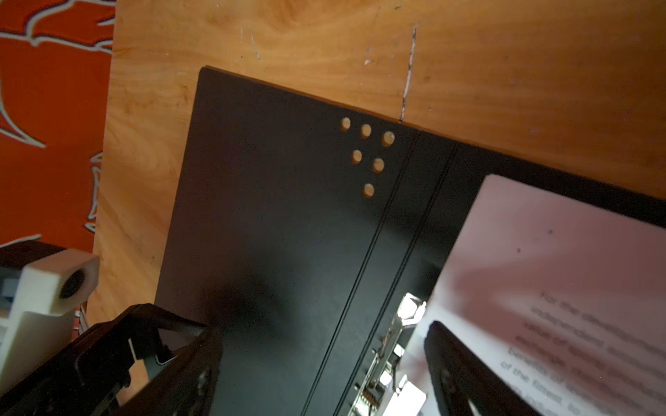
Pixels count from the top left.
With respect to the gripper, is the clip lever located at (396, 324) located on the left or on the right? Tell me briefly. Right.
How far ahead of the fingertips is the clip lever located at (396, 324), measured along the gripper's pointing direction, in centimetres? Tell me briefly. 2.5 cm from the fingertips.
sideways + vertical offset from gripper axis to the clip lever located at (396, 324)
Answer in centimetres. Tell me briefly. Move the gripper 4.0 cm right and 2.8 cm down.
